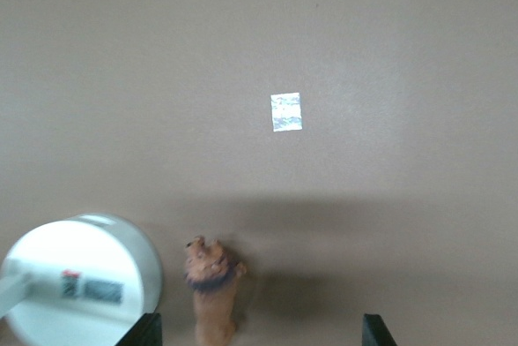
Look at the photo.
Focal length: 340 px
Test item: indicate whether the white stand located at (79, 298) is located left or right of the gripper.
left
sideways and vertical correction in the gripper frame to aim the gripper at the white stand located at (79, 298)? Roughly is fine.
left by 0.16 metres, down by 0.04 metres
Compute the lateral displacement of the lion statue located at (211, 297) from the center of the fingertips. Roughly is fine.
left by 0.04 metres
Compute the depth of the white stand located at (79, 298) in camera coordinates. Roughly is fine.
0.28 metres
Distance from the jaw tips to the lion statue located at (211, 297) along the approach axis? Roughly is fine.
0.07 metres
